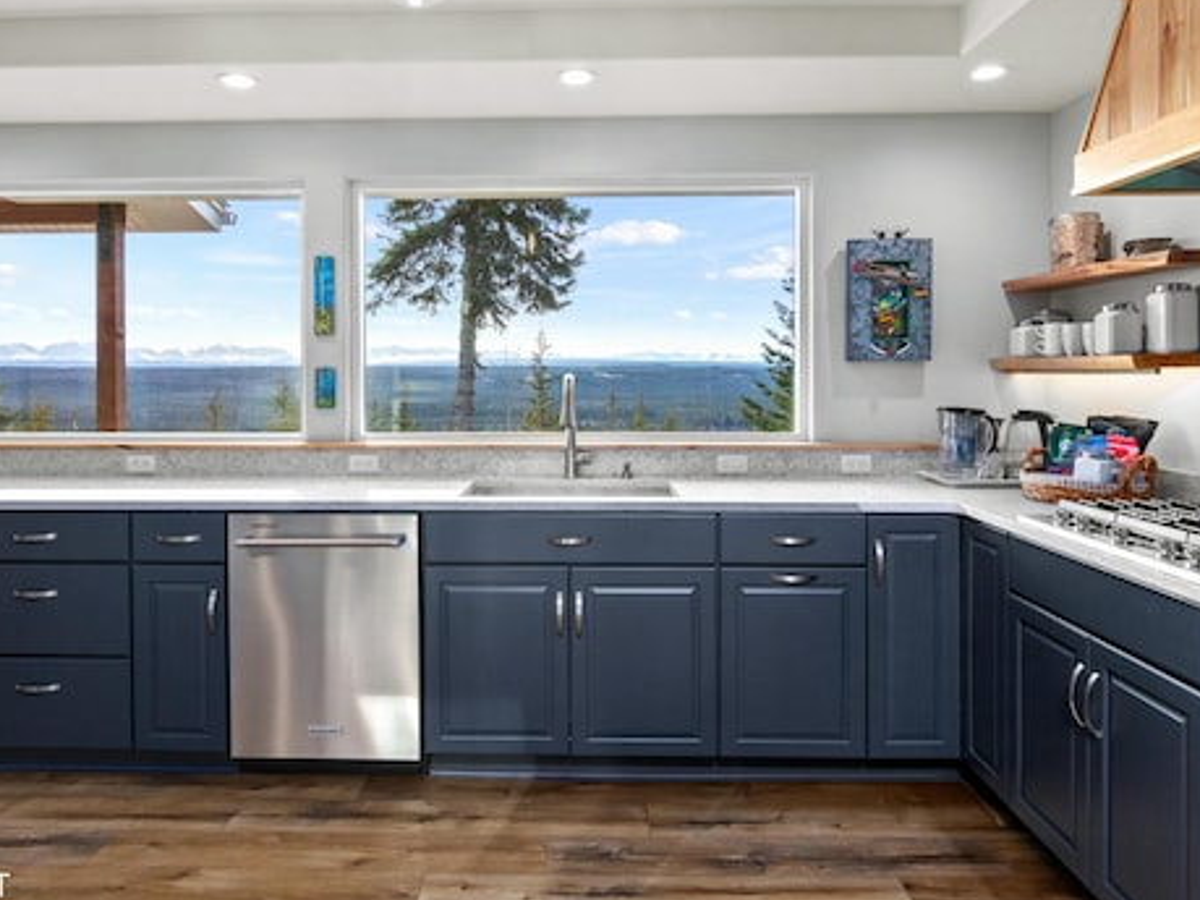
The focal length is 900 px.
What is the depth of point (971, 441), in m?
3.268
